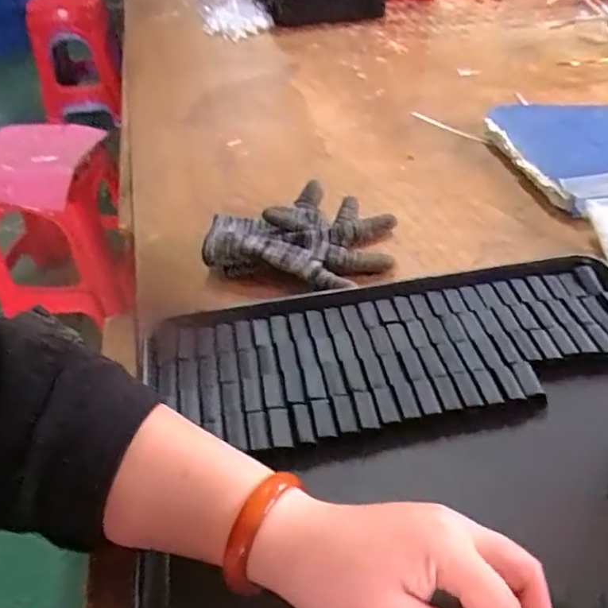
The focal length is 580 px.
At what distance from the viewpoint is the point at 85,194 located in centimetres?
163.8

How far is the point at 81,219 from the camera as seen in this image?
163.9 cm

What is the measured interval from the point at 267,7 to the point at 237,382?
1.14m

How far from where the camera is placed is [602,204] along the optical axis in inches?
21.78

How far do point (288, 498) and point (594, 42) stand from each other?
110.3 cm

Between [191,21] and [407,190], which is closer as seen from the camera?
[407,190]

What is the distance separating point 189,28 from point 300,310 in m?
1.05

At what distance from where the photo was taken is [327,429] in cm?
39.2

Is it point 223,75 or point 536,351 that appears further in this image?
point 223,75

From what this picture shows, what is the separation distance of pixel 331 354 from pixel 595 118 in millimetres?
494

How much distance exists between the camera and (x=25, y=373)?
32.7 cm

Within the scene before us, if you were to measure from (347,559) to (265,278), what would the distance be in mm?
319

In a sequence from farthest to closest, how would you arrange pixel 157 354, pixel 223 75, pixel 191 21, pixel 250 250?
pixel 191 21, pixel 223 75, pixel 250 250, pixel 157 354

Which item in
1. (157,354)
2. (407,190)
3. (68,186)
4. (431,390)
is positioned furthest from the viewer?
(68,186)

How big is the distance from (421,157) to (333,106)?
202mm

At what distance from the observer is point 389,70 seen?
40.20 inches

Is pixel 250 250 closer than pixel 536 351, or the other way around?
pixel 536 351

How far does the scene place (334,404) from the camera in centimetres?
40.9

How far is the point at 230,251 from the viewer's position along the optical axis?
54.0 centimetres

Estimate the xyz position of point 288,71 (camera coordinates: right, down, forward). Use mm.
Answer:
(-26, -411, 1035)

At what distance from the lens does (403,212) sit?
622mm

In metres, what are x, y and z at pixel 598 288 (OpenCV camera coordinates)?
(0.247, -0.013, 0.481)

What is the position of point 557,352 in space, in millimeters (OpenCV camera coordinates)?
(194, 37, 439)
